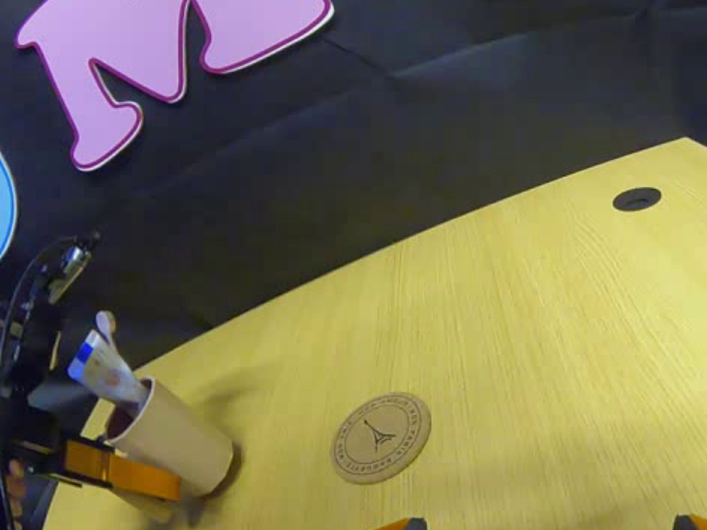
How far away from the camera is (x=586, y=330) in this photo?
1.099 feet

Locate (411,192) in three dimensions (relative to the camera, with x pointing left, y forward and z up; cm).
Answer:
(-7.1, 61.5, 10.6)

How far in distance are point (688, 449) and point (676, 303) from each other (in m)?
0.15

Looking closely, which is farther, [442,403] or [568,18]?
[568,18]

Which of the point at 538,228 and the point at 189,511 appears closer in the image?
the point at 189,511

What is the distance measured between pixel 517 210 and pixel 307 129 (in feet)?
0.94

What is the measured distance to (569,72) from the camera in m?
0.50

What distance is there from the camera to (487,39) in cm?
48.3

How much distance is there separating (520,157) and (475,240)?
0.14 m

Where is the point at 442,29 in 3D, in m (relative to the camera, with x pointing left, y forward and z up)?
(-0.072, 0.479, 0.302)

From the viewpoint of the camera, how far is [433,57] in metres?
0.50

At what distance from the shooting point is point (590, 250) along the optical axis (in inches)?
16.66

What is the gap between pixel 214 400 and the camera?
0.57 m

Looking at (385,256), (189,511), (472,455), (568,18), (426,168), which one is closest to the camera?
(472,455)

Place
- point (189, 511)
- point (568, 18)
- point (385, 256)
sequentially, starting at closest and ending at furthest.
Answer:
point (189, 511) → point (568, 18) → point (385, 256)

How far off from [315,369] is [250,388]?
0.10 metres

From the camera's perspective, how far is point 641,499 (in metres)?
0.19

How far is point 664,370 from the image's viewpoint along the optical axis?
0.842ft

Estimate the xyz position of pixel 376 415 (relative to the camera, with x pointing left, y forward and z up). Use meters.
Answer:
(-0.014, 0.380, -0.138)

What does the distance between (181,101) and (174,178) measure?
11.4 cm

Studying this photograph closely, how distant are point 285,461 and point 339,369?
0.405ft

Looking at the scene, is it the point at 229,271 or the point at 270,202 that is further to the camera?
the point at 229,271

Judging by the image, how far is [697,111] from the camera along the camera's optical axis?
0.50 m
